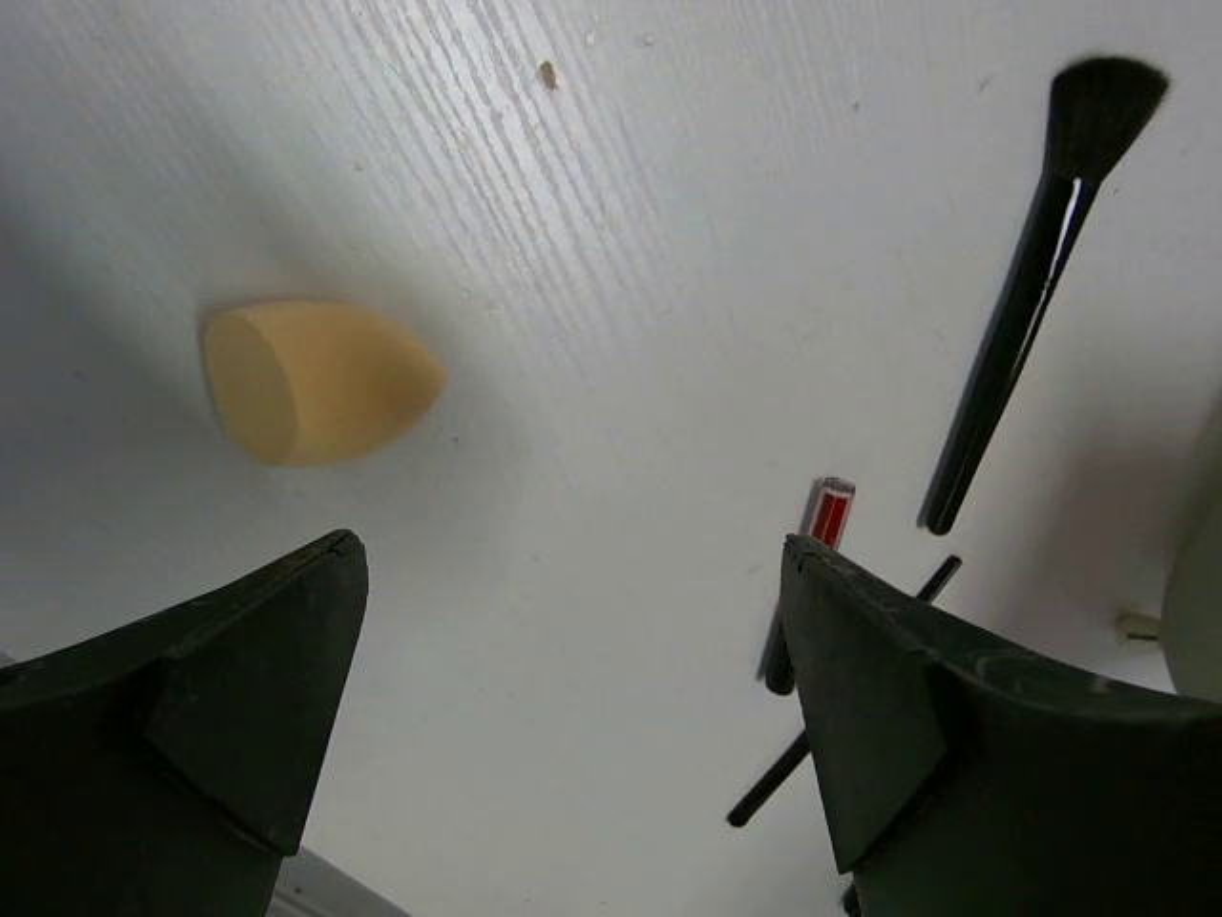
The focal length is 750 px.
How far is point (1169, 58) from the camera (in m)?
0.27
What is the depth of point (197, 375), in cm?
18.9
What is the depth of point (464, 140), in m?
0.19
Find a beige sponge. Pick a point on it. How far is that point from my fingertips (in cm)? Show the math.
Where the fingertips would meet: at (569, 550), depth ≈ 14.9 cm
Beige sponge: at (319, 383), depth ≈ 16.8 cm
Forward = object depth − fingertip depth = 16.8 − 14.9 = 1.9 cm
Right of the fingertips ≈ -5.7 cm
Down from the fingertips ≈ -3.5 cm
Straight-line distance = √(forward² + right² + down²) = √(1.9² + (-5.7)² + (-3.5)²) = 7.0 cm
